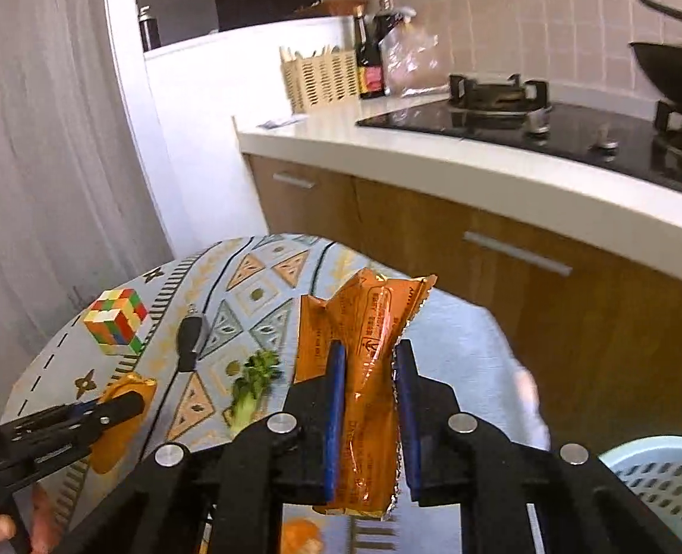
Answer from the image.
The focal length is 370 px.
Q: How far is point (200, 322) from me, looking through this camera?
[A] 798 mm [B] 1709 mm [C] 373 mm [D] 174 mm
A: C
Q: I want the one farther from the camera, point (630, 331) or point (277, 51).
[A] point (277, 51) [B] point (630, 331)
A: A
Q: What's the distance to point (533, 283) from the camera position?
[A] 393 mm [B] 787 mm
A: A
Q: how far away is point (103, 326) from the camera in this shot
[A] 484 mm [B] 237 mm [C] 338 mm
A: C
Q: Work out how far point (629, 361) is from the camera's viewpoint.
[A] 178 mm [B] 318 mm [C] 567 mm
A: B
